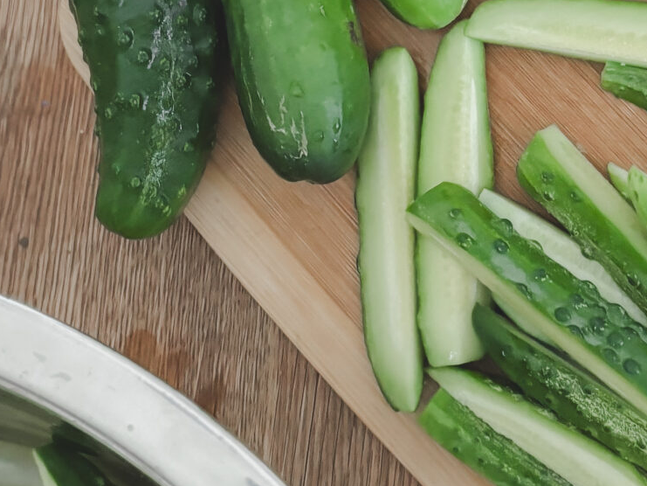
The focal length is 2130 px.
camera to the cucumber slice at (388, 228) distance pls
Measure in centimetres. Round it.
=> around 67 cm
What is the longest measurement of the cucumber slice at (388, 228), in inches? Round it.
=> around 5 in
